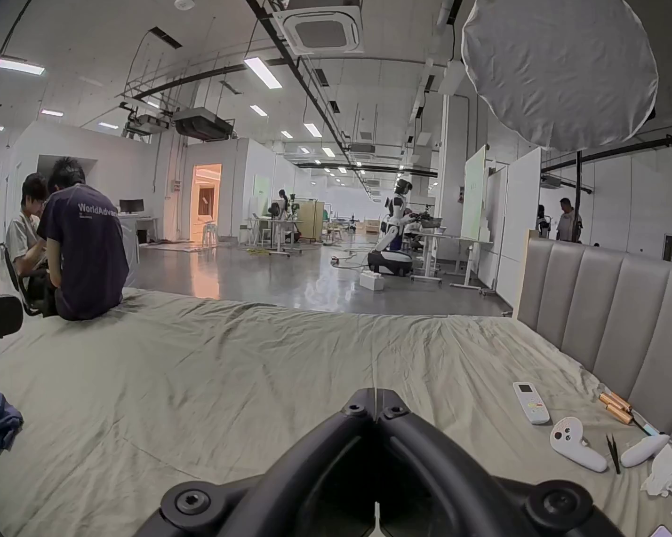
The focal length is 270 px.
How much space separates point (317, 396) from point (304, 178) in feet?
24.760

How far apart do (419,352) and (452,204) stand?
17.857 feet

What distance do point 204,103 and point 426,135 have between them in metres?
6.122

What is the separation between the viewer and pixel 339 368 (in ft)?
2.002

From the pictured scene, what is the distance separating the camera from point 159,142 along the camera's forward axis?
242.37 inches

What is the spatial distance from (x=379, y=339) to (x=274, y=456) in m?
0.500

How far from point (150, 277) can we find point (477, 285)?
4993 mm

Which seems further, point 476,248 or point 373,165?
point 373,165

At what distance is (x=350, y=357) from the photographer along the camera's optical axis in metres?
0.670

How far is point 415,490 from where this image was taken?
5.8cm

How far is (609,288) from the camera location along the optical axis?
43.1 cm

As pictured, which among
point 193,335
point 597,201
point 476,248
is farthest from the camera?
point 597,201

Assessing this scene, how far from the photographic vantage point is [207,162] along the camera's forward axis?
22.527 feet

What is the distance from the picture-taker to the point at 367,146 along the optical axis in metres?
7.246

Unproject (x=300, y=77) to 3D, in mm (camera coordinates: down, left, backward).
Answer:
(-3681, 825, -4355)

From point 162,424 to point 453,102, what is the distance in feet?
22.850

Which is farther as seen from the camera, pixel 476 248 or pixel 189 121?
pixel 189 121

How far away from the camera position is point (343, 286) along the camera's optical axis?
3.459 m

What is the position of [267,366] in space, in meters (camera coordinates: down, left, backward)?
(0.232, 0.170, -0.608)

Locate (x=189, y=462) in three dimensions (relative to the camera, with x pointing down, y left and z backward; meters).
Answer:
(0.284, 0.235, -0.297)

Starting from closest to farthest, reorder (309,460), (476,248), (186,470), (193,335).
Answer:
(309,460) < (186,470) < (193,335) < (476,248)

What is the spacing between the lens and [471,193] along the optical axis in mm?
3797
